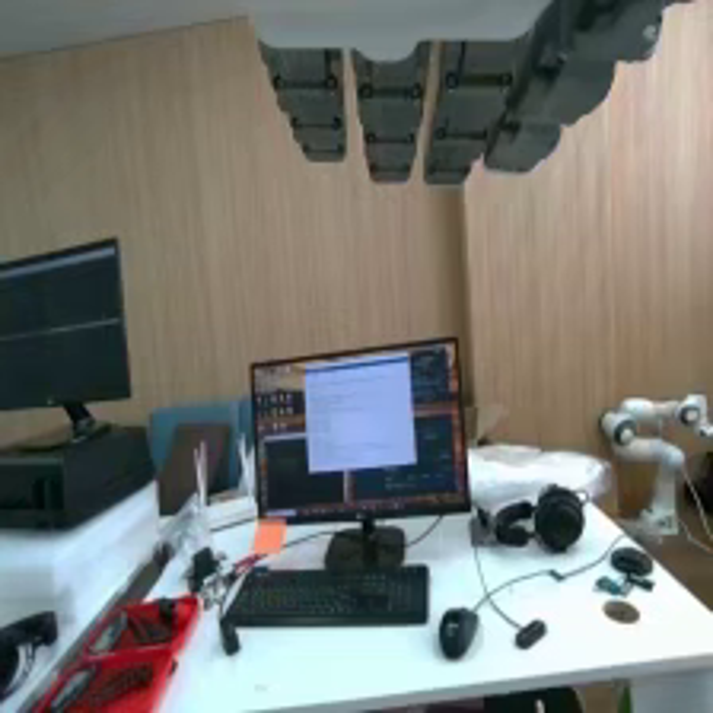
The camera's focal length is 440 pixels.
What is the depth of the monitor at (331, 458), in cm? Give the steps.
Real size: about 52.1 cm
Edges: (255, 465), (461, 448)
Apparent size = sqrt((461 - 255)^2 + (465 - 448)^2) = 207 px
Depth = focal length * real size / apparent size = 440 * 52.1 / 207 = 110.7 cm
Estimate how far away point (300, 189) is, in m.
2.648
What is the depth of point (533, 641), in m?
0.774
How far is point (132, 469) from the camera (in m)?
1.254
